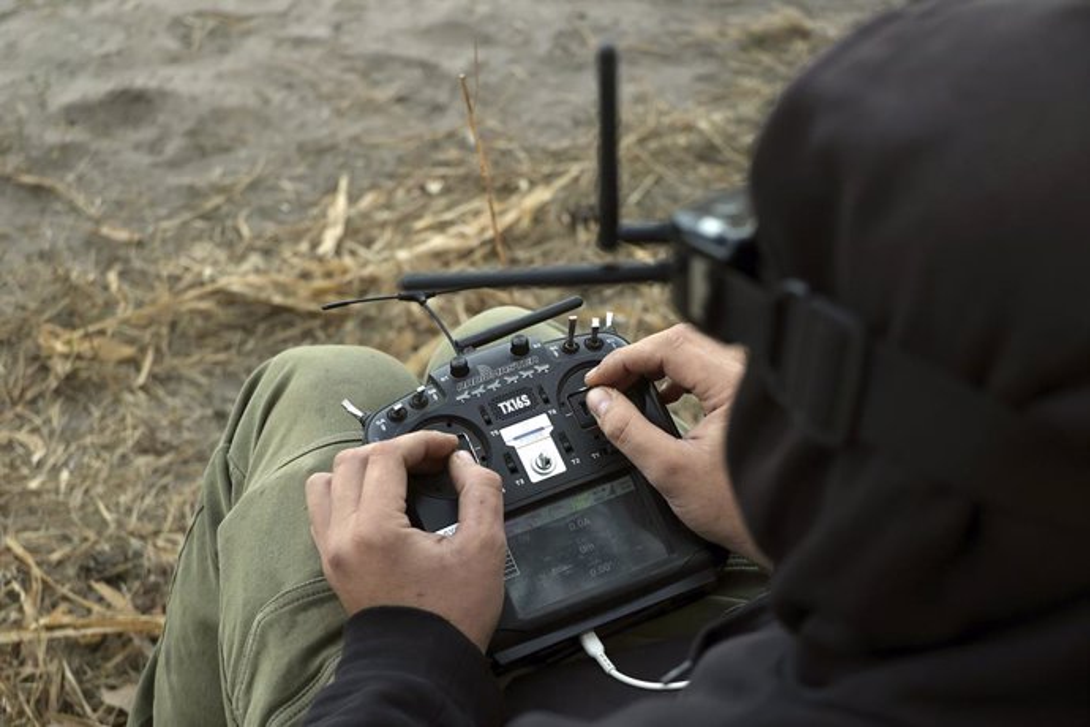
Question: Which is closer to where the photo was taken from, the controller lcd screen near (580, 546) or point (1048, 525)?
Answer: Point (1048, 525).

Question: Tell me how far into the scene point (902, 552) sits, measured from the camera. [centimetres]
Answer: About 74.3 centimetres.

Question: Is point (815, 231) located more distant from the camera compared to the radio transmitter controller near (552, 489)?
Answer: No.

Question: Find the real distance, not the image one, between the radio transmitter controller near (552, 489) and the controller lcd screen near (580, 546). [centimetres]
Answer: About 4.1 centimetres.

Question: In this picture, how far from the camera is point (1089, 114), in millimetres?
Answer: About 711 millimetres.

